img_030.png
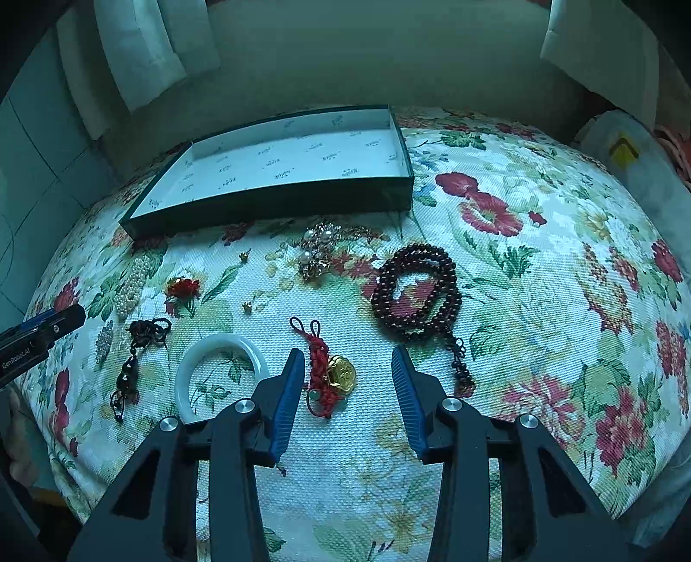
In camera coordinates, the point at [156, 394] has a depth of one hundred forty-three millimetres.
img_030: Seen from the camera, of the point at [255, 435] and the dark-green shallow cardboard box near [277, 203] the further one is the dark-green shallow cardboard box near [277, 203].
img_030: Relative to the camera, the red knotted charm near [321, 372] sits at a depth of one hundred thirty-seven millimetres.
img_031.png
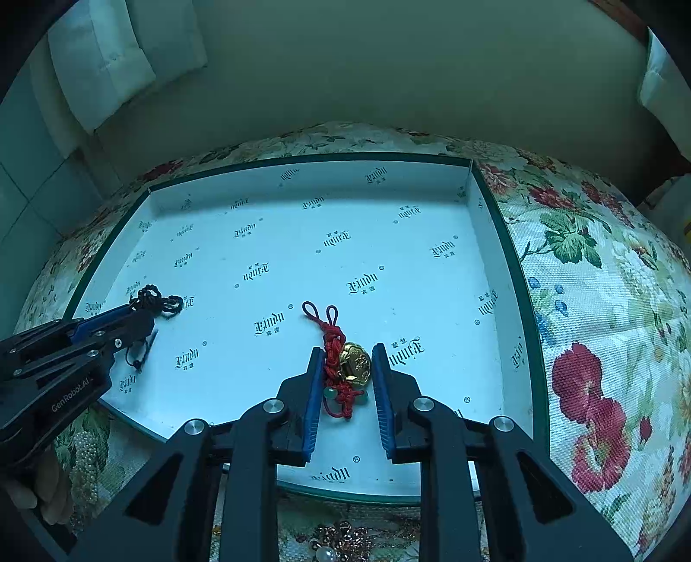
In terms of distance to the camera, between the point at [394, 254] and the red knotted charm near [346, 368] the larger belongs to the point at [394, 254].
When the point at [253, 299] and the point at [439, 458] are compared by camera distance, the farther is the point at [253, 299].
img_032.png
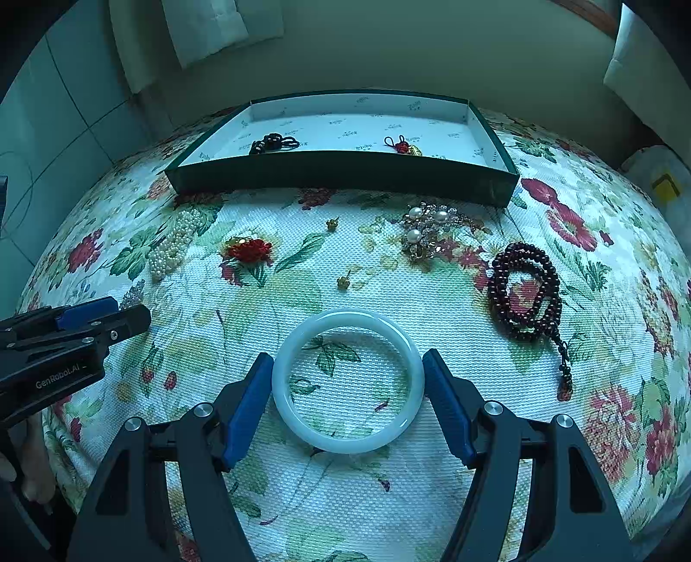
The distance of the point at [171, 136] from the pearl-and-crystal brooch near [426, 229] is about six hundred forty-seven millimetres.
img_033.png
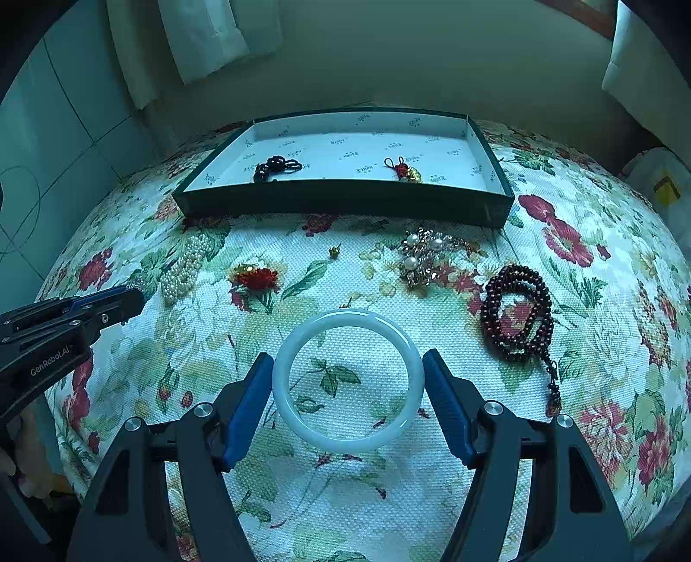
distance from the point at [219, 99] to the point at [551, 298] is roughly seven hundred eighty-eight millimetres
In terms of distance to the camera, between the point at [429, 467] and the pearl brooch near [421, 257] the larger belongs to the pearl brooch near [421, 257].
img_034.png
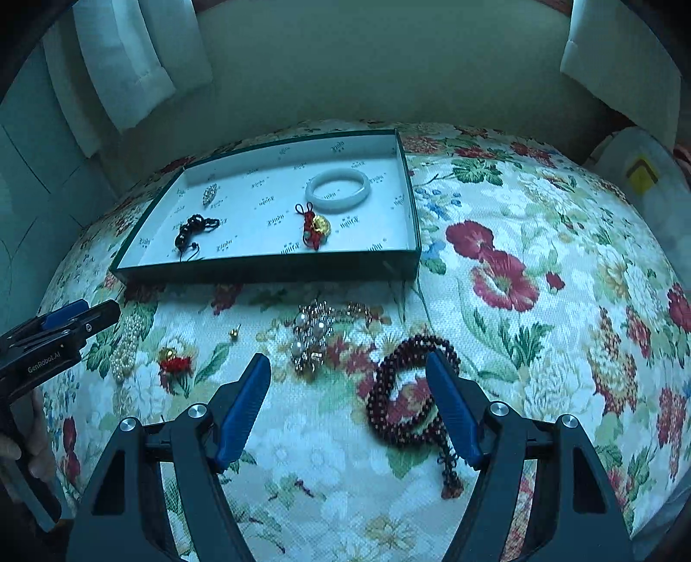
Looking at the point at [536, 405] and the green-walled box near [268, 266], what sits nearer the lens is the point at [536, 405].
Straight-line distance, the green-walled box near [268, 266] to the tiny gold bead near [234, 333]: fifty-nine millimetres.
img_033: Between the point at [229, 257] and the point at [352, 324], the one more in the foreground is the point at [352, 324].
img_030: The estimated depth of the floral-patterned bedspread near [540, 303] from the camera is one hundred fifty-five millimetres.
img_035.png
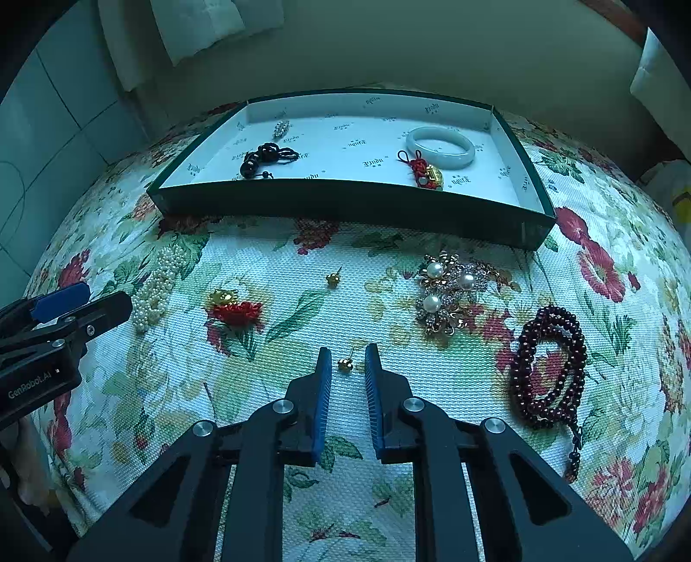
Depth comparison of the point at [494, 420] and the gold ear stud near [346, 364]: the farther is the gold ear stud near [346, 364].
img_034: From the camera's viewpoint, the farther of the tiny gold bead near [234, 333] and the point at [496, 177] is the point at [496, 177].
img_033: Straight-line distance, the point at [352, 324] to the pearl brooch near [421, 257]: seventy-five millimetres.
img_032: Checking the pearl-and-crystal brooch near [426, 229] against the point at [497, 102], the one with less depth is the pearl-and-crystal brooch near [426, 229].
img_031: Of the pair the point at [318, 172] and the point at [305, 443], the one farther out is the point at [318, 172].
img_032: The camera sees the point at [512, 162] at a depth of one hundred sixty-eight millimetres.
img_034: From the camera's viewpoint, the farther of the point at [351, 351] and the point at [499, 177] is the point at [499, 177].
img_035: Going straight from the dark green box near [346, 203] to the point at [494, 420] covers one hundred forty-four millimetres.
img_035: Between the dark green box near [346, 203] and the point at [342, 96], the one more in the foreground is the dark green box near [346, 203].
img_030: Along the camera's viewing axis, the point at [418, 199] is two hundred twenty-eight millimetres out.
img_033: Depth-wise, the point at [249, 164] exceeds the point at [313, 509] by two hundred nine millimetres.
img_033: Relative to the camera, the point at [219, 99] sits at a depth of five hundred three millimetres.
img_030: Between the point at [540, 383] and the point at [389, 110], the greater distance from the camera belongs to the point at [389, 110].
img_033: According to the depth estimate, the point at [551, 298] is one hundred fifty-five millimetres from the camera.
